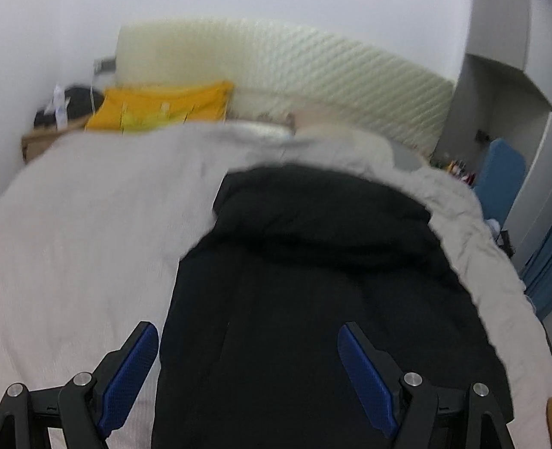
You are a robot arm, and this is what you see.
Of the large black garment at (x=308, y=329) and the yellow cloth at (x=162, y=106), the more distant from the viewpoint is the yellow cloth.
The yellow cloth at (x=162, y=106) and the light grey cover at (x=59, y=230) sit about 0.774m from each other.
The front-to-back separation from point (x=65, y=304) back to the light grey cover at (x=59, y=230) is 0.122m.
Of point (x=80, y=228) and point (x=418, y=134), the one in front from the camera's view is point (x=80, y=228).
The 3D distance between point (x=247, y=261) and the large black garment at (x=308, y=329) comes to 0.149m.
Point (x=322, y=189) sits 0.434m from the camera.
